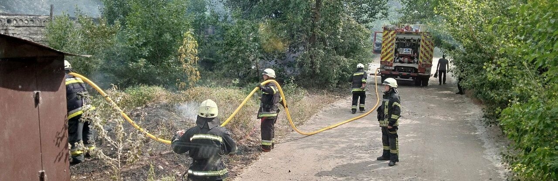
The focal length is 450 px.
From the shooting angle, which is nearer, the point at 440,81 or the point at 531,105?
the point at 531,105

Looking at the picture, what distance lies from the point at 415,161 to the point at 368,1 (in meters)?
13.4

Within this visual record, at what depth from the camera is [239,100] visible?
1090cm

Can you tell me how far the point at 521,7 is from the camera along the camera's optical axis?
4453 millimetres

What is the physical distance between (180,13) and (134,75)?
2478 mm

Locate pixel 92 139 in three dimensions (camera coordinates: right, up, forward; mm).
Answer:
(-2997, -789, 7176)

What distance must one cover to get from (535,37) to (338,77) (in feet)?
39.2

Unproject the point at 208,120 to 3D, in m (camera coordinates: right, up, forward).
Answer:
(-0.76, -0.32, 4.82)

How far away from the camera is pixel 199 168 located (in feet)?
16.2

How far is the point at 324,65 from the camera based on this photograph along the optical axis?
618 inches

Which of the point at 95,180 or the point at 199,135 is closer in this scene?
the point at 199,135

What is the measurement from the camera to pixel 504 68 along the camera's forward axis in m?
7.84

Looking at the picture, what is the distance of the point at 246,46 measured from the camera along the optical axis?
15094 millimetres

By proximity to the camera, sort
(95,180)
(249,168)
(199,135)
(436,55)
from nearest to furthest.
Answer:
(199,135), (95,180), (249,168), (436,55)

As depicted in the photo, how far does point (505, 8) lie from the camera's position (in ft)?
33.8

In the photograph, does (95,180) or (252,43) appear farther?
(252,43)

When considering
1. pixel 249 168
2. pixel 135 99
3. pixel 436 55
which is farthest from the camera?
pixel 436 55

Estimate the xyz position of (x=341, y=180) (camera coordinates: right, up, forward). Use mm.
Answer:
(951, -1365, 6734)

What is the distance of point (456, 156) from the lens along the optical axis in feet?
26.3

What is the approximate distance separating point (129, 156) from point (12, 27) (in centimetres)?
1010

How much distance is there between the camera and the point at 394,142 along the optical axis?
7562 millimetres

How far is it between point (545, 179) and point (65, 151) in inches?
201

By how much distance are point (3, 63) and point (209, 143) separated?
6.74ft
